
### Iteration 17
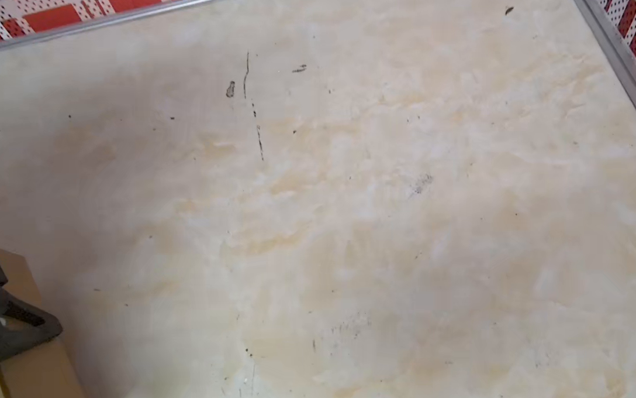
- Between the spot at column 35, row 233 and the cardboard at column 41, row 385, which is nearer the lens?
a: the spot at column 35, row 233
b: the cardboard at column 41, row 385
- b

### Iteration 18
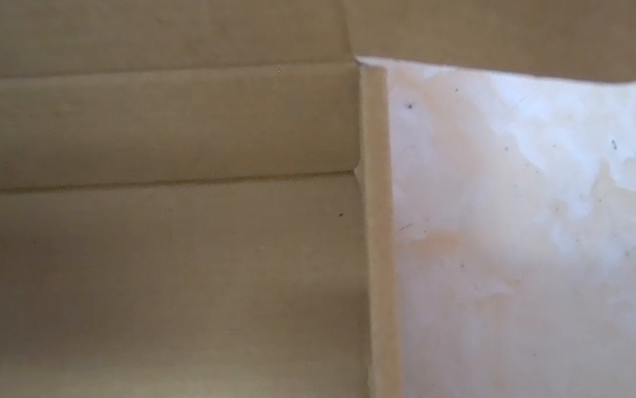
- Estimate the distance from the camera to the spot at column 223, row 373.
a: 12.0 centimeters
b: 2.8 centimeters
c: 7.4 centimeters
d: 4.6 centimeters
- a
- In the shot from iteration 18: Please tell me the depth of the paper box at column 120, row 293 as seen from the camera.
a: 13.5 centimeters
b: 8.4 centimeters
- a
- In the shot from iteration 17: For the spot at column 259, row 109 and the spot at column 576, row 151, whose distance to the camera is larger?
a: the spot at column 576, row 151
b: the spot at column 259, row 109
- b

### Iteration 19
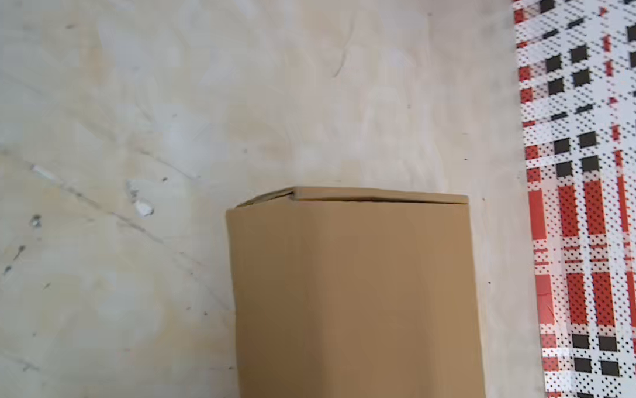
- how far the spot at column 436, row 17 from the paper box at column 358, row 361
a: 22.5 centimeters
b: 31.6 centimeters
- b
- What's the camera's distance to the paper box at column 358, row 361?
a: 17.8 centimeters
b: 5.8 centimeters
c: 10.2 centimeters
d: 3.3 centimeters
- a
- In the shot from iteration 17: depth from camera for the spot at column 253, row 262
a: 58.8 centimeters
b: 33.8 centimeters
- b
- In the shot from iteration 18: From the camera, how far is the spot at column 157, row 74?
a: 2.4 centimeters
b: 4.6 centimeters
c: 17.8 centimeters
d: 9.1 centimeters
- d
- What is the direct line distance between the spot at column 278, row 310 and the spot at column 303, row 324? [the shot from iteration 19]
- 1.5 centimeters
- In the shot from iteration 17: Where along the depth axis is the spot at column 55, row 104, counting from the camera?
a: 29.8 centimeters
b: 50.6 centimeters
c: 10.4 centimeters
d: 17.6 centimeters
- b
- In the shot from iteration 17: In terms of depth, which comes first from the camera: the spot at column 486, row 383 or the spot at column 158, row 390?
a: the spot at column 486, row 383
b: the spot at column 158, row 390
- a
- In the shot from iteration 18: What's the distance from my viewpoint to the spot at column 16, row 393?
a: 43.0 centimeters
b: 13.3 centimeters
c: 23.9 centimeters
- b
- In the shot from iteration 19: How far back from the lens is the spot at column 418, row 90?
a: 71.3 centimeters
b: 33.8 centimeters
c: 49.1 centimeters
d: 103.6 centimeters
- b
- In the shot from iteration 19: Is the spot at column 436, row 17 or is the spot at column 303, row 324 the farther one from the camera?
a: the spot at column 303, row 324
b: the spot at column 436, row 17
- b
